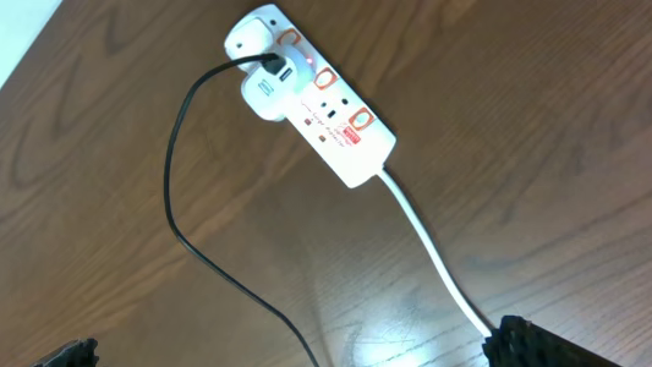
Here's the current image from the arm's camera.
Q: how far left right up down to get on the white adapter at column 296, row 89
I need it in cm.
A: 1.3 cm right, then 2.6 cm up
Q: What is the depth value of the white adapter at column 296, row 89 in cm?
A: 37.0 cm
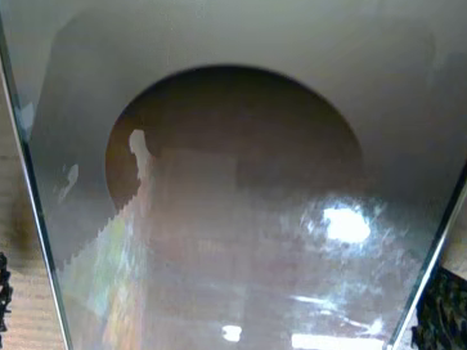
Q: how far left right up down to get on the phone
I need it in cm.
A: 0.8 cm right, then 5.5 cm up
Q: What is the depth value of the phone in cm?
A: 6.8 cm
